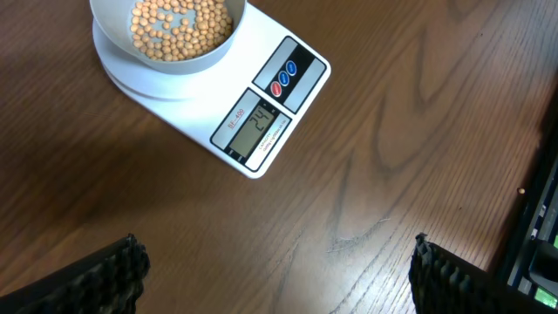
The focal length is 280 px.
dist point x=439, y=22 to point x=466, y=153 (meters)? 0.170 m
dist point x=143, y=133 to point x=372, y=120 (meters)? 0.245 m
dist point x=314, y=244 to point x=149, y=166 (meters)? 0.182 m
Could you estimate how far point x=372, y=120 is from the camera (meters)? 0.320 m
